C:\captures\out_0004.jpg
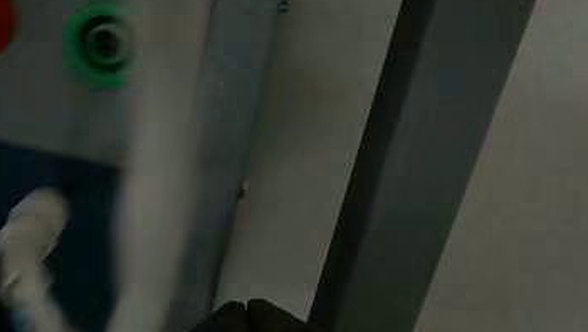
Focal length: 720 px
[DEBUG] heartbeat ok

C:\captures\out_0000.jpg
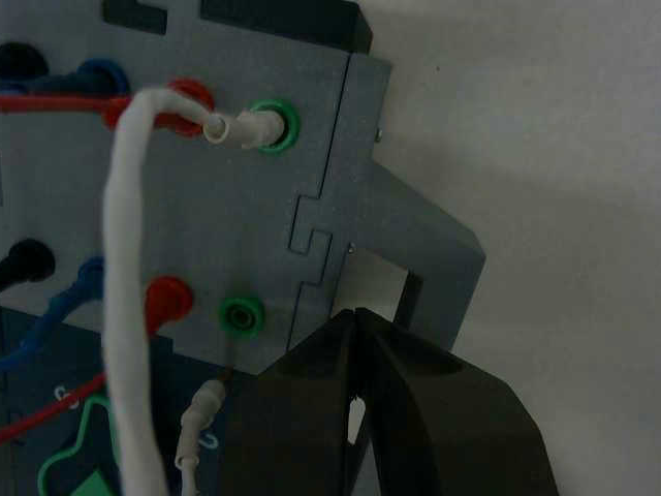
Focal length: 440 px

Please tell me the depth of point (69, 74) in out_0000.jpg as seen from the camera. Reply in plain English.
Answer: That's 4 inches.
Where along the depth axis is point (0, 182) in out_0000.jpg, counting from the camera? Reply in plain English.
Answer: The depth is 5 inches.
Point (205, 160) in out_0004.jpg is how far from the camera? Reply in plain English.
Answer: Approximately 5 inches.
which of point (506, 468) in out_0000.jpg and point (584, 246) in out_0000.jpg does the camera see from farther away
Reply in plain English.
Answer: Point (584, 246) in out_0000.jpg is further.
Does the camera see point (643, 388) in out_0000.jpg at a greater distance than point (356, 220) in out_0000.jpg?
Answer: yes
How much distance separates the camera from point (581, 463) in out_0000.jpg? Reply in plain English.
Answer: It's 6 inches away.
